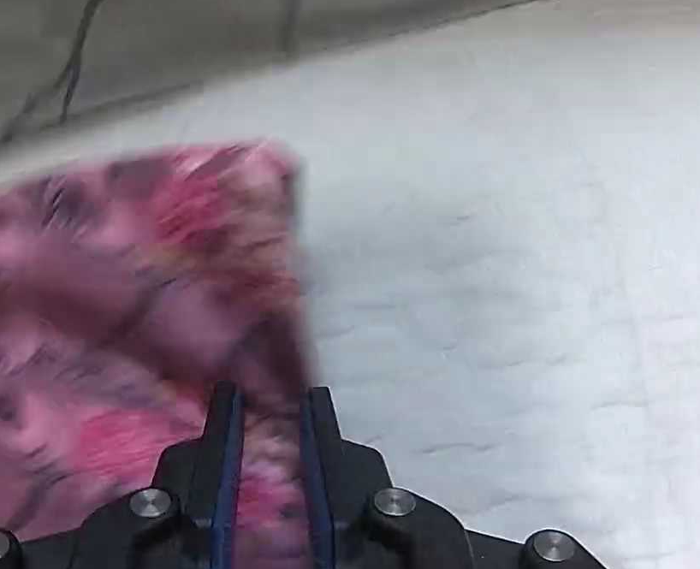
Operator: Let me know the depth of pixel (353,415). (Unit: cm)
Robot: 12.2
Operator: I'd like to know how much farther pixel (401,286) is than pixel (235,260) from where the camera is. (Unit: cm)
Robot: 2.7
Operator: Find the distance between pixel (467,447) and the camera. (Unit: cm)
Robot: 11.3
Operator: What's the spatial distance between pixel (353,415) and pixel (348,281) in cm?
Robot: 3.7
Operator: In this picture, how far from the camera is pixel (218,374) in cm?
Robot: 10.5
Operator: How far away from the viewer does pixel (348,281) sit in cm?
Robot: 14.1
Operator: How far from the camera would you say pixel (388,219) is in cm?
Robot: 15.0
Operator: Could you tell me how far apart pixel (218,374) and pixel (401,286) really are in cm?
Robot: 5.5
